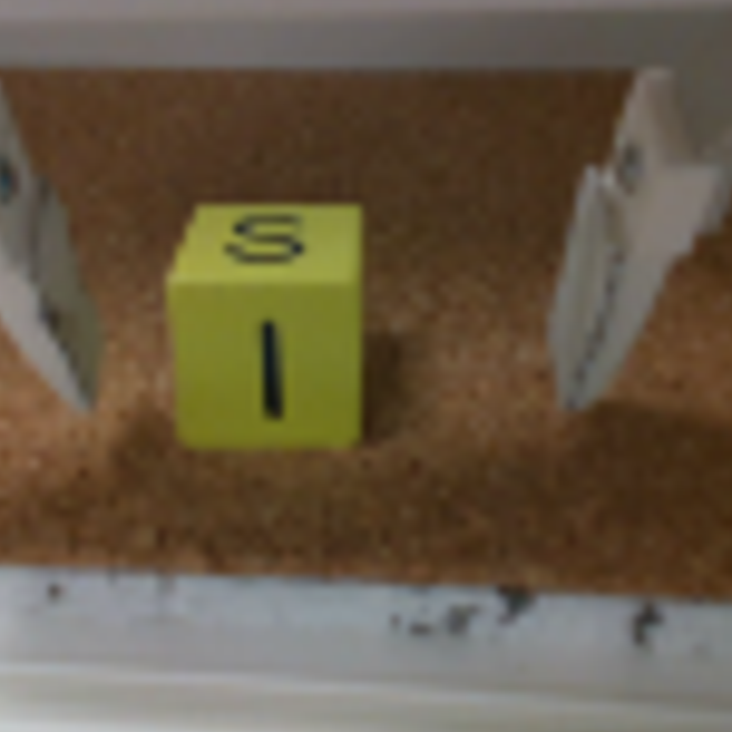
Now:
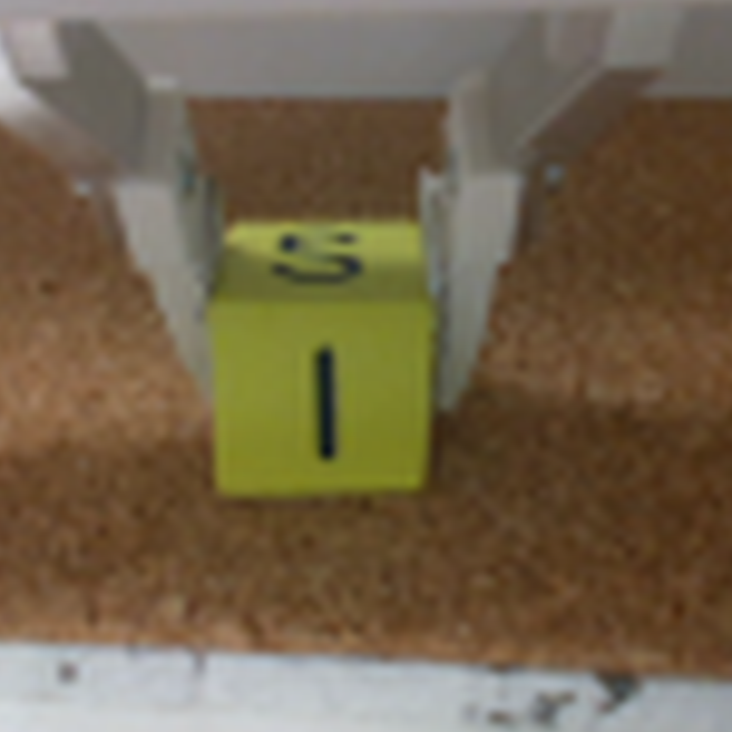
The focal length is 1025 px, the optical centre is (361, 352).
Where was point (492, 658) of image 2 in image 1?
[412, 578]
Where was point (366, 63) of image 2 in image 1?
[341, 35]
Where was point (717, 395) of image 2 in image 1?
[627, 357]
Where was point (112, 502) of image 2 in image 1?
[92, 451]
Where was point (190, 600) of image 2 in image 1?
[159, 531]
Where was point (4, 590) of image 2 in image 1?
[0, 525]
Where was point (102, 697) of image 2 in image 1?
[84, 613]
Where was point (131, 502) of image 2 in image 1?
[109, 451]
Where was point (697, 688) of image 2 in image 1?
[579, 601]
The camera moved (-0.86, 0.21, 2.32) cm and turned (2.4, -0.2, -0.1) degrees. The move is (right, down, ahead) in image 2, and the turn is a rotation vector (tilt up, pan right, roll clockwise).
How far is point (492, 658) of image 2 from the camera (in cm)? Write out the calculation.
Match in image 1: (412, 578)
Lens distortion: small
With the camera's turn undone = (412, 578) rotated by (-2.4, 0.2, 0.1) degrees = (416, 624)
Shift in x = 416 - 492 = -76 px
Pixels from centre = 416 - 361 = 55 px
Depth = (focal length * move right - pixels from centre * move ahead) / shift = (1025 * (-0.86) - 55 * 2.32) / (-76) = (-881.5 - 127.6) / (-76) = -1009.1 / (-76) = 13.3 cm
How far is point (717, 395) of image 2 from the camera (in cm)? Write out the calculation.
Match in image 1: (627, 357)
Lens distortion: small
With the camera's turn undone = (627, 357) rotated by (-2.4, 0.2, 0.1) degrees = (631, 400)
Shift in x = 631 - 717 = -86 px
Pixels from centre = 631 - 361 = 270 px
Depth = (focal length * move right - pixels from centre * move ahead) / shift = (1025 * (-0.86) - 270 * 2.32) / (-86) = (-881.5 - 626.4) / (-86) = -1507.9 / (-86) = 17.5 cm
